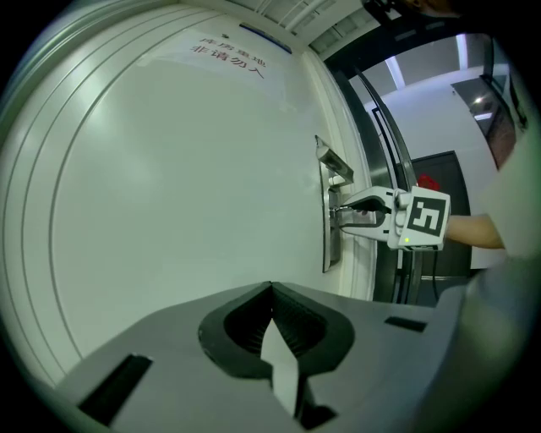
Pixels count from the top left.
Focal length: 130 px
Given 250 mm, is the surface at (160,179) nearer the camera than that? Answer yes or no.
yes

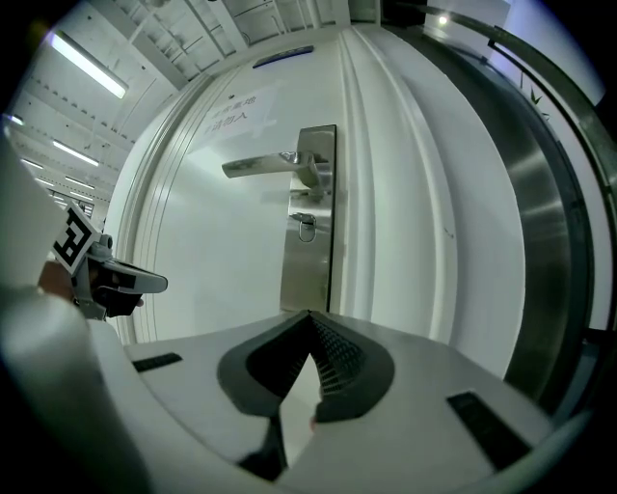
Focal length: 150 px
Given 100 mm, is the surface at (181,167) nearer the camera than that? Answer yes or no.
no

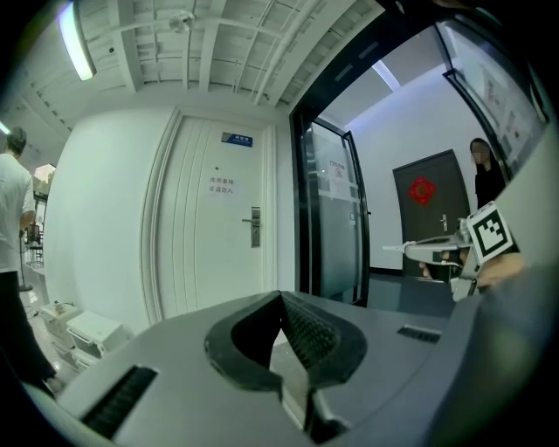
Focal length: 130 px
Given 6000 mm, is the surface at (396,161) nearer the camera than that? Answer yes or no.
yes

